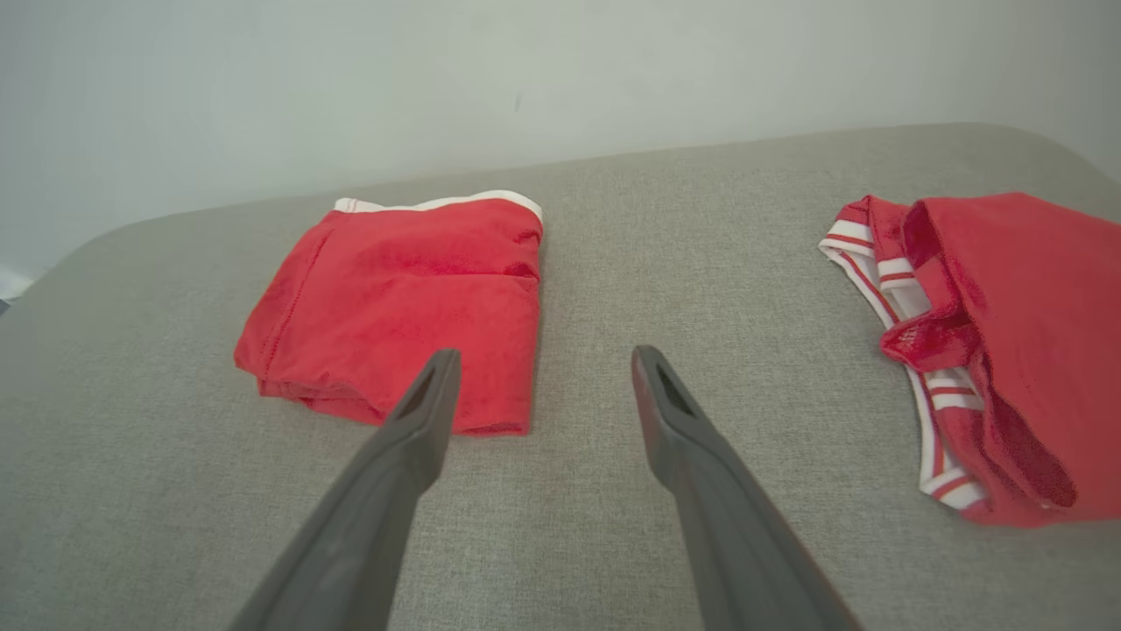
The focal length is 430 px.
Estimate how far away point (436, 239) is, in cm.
25.5
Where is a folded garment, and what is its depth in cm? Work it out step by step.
Location: (402, 299)
Edge pixels: (264, 293), (538, 317)
Size in the image = √((538 - 264)² + (317 - 293)²) = 275 px
True size ≈ 16.1 cm
Depth = focal length · true size / size in the image = 430 · 16.1 / 275 = 25.2 cm
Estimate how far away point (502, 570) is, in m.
0.188
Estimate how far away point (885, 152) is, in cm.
33.2
